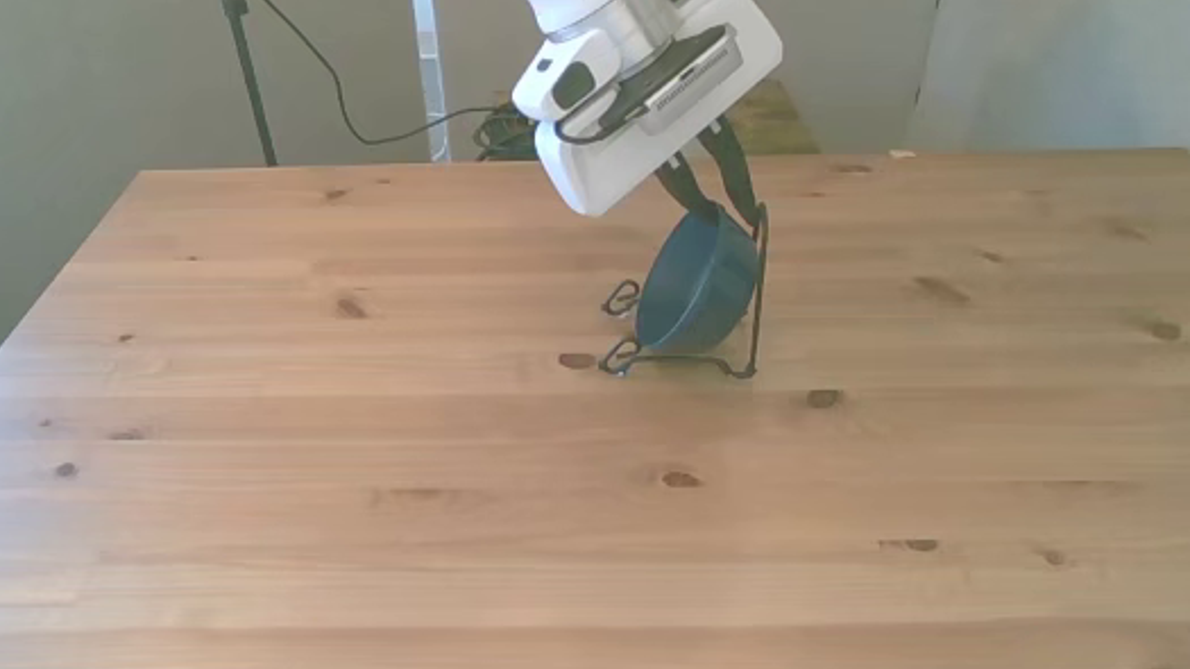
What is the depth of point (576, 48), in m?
0.59
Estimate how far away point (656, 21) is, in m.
0.60
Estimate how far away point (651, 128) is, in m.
0.64
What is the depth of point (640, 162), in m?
0.64
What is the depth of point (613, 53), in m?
0.59
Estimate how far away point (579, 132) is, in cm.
62.1
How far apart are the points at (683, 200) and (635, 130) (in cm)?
7.3
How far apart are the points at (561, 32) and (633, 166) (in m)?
0.11
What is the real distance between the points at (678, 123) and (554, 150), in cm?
10.0
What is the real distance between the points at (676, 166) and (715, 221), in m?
0.06
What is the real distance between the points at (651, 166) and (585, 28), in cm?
12.0
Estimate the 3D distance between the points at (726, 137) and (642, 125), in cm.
7.5
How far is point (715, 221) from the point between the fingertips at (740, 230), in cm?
3.3
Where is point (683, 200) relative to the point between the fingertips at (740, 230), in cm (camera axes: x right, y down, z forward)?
-5.0, -2.2, -3.2
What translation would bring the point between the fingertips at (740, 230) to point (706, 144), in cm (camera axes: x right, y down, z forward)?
-3.3, -6.5, -3.2
